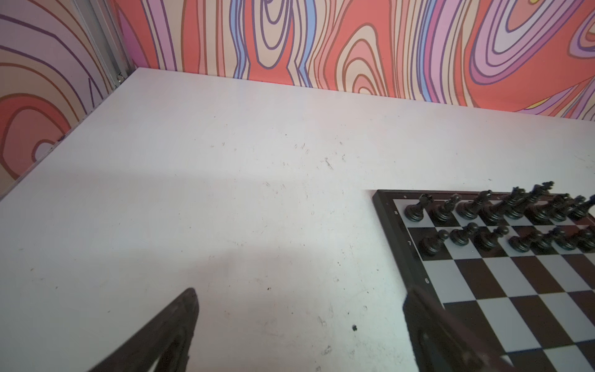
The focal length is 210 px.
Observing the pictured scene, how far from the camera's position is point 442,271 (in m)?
0.180

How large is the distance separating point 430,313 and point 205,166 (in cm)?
23.7

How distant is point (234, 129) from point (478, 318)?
31.5cm

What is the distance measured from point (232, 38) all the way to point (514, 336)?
0.509 metres

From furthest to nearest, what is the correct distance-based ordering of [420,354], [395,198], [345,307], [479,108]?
1. [479,108]
2. [395,198]
3. [345,307]
4. [420,354]

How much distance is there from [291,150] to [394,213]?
0.146 meters

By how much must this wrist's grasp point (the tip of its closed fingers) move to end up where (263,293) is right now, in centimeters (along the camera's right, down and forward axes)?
(-2.8, 3.1, 7.1)

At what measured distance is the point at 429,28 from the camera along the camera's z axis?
402 millimetres

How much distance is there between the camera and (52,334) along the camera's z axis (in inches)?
5.21

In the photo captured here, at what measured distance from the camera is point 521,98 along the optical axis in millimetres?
513

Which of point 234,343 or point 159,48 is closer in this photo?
point 234,343

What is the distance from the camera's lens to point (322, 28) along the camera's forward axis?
38.5 cm

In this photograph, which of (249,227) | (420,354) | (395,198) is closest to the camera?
(420,354)

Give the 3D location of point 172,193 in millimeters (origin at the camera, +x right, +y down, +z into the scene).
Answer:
(-129, 11, 212)

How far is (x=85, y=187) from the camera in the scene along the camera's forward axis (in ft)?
0.664

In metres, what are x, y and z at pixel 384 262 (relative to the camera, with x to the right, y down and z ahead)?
(0.080, 0.070, 0.195)

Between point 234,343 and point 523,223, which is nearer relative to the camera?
point 234,343

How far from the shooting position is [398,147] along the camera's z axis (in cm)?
32.5

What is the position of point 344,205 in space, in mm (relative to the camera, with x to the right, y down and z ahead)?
(50, 24, 232)

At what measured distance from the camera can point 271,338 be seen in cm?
14.7

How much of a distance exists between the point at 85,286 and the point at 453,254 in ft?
0.988

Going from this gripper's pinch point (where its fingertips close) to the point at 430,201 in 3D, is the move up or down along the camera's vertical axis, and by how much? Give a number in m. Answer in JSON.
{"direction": "up", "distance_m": 0.035}

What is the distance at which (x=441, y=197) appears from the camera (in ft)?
0.788

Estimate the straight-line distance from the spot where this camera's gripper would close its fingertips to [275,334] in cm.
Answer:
7.6

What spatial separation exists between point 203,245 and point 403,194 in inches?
8.31

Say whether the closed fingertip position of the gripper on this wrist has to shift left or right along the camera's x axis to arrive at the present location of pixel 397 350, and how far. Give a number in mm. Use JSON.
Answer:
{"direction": "right", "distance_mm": 73}

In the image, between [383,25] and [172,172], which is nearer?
[172,172]
